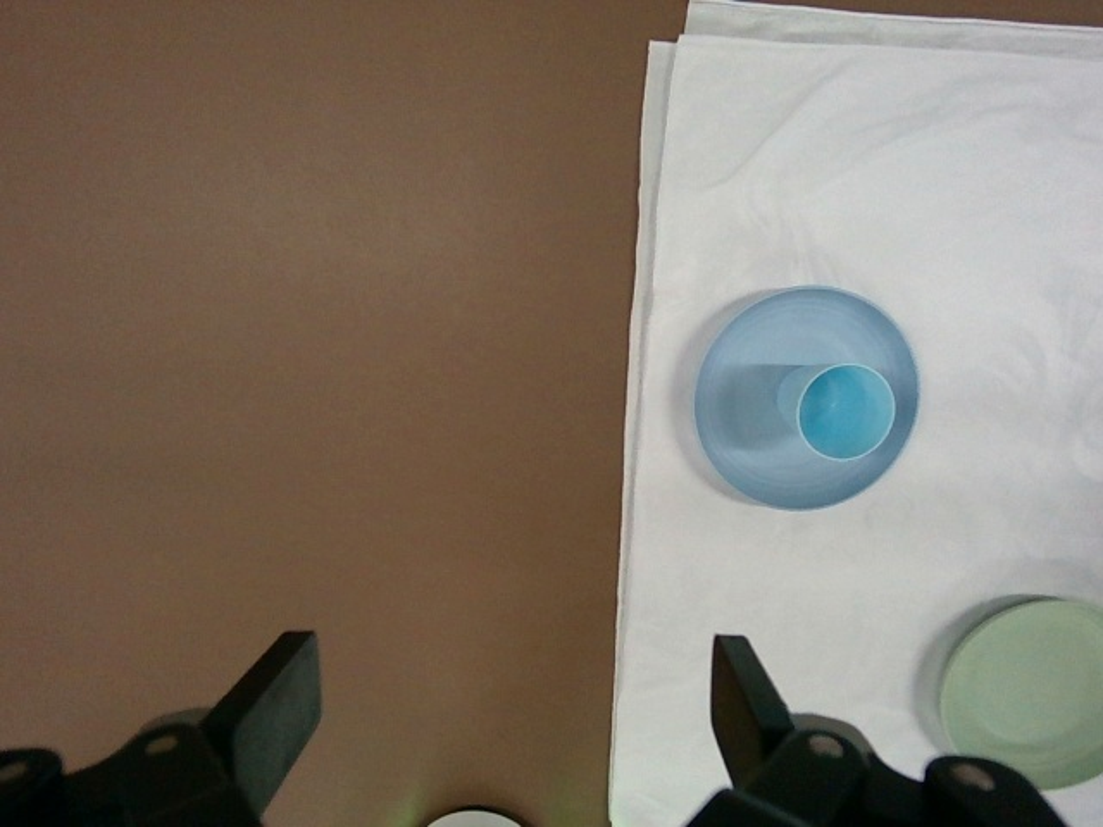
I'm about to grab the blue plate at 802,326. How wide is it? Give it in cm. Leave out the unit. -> 20.0
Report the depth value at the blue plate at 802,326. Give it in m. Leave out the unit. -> 0.586
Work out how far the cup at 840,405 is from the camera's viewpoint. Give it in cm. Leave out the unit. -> 56.8
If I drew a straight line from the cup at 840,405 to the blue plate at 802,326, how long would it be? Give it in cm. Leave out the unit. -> 7.7
